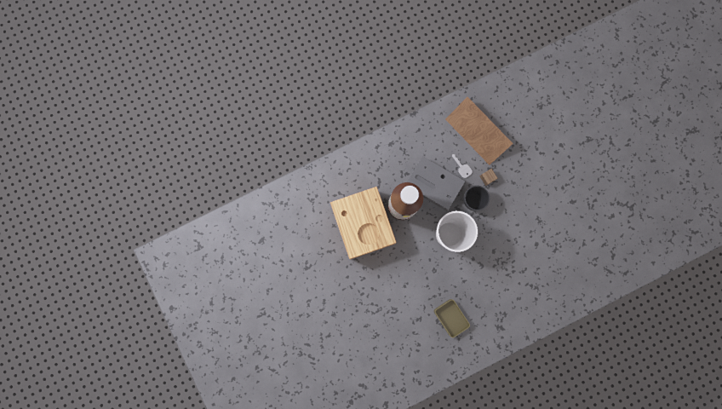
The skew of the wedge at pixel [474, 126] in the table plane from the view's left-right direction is 47°.
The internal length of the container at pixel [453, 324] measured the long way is 6.0 centimetres.
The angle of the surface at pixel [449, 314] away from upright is 90°.
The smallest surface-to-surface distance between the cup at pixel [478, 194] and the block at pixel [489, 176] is 1.6 centimetres.
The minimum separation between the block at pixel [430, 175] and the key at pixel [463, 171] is 0.9 centimetres.
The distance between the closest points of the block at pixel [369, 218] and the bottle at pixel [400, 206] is 1.1 centimetres.
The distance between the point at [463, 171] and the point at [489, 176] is 5.3 centimetres.
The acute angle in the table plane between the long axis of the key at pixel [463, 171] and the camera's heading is 36°.
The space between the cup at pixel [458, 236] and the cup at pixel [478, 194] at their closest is 2.8 centimetres.
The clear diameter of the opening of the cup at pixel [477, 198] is 4.5 centimetres.
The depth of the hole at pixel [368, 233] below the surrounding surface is 1.1 centimetres.
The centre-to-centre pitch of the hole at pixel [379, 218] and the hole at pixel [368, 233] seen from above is 3.6 centimetres.
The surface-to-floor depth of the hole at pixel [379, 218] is 0.5 centimetres.
